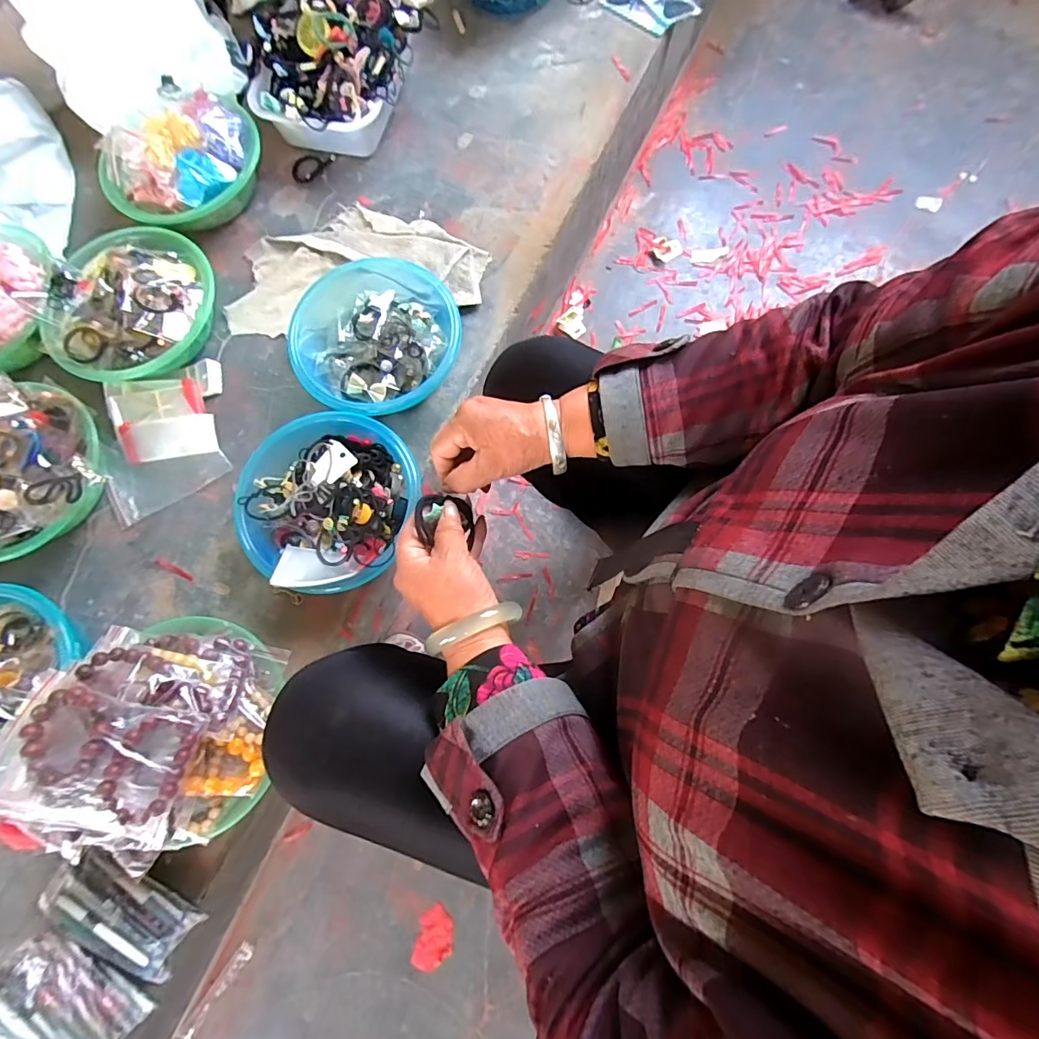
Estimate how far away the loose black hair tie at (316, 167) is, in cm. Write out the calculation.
Edge pixels: (298, 183), (327, 154)
Actual size ≈ 6.8 cm
Apparent size = √((327 - 298)² + (183 - 154)²) = 41 px
Focal length ≈ 490 px
Depth = focal length · actual size / apparent size = 490 · 6.8 / 41 = 81.3 cm
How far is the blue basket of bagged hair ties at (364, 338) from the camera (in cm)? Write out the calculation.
Edge pixels: (286, 334), (462, 334)
Actual size ≈ 24.6 cm
Apparent size = 462 - 286 = 176 px
Depth = focal length · actual size / apparent size = 490 · 24.6 / 176 = 68.5 cm
